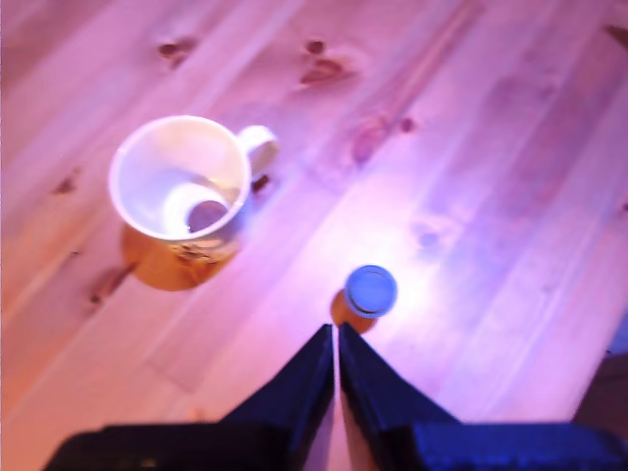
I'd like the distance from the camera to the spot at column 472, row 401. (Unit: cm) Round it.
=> Around 31 cm.
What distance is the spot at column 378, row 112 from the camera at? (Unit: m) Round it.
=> Maybe 0.38 m.
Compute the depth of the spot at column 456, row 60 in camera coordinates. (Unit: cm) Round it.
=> I'd say 40 cm.
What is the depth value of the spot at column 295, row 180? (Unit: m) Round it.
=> Depth: 0.36 m.
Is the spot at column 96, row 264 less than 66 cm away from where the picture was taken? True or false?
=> True.
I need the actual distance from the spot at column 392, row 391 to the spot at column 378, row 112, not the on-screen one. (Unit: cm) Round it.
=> Somewhere around 33 cm.
